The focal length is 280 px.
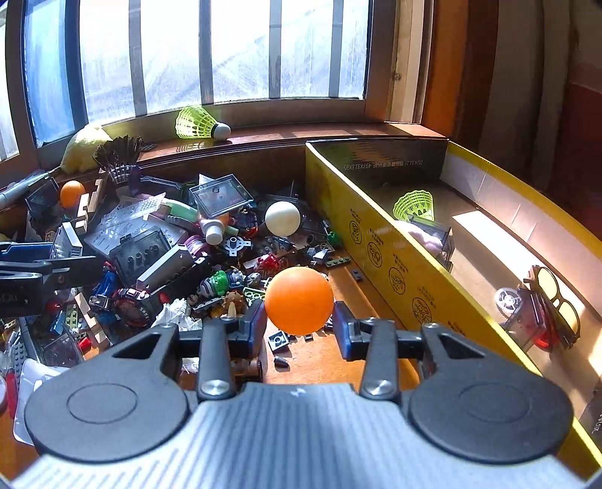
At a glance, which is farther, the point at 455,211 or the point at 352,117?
the point at 352,117

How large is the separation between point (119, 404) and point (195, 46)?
486 millimetres

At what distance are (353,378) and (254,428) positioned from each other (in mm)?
195

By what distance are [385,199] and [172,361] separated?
1.436ft

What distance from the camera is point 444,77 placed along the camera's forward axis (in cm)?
47.3

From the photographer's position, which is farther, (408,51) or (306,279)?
(408,51)

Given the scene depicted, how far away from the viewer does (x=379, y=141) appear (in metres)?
0.442

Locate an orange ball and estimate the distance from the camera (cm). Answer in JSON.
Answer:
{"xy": [299, 300], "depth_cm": 13.3}

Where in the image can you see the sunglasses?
(557, 301)

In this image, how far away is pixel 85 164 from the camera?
317mm

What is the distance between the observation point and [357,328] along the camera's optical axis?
9.9cm

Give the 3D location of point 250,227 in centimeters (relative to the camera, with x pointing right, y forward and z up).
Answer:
(-5.8, 33.6, 1.4)

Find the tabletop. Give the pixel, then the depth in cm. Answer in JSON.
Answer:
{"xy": [320, 357], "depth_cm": 22.9}

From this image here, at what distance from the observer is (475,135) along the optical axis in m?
0.518

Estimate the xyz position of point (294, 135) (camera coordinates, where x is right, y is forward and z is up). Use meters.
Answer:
(-0.006, 0.423, 0.164)

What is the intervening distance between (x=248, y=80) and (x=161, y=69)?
153mm

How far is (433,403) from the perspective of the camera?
4.6 centimetres

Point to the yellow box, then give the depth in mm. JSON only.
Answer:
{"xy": [380, 241], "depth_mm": 259}

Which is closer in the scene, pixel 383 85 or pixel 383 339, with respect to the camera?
pixel 383 339

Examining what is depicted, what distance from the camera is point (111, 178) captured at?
309 mm

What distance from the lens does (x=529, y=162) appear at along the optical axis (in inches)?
24.91
